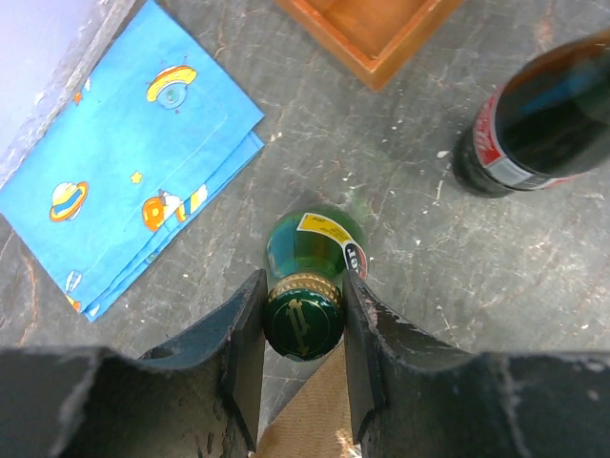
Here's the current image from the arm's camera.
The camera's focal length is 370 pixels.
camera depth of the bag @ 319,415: 34 centimetres.
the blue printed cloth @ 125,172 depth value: 38 centimetres.
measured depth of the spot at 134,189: 37 centimetres.
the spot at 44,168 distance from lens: 40 centimetres.
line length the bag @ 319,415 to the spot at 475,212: 23 centimetres.
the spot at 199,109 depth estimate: 36 centimetres.
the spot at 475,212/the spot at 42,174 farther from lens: The spot at 42,174.
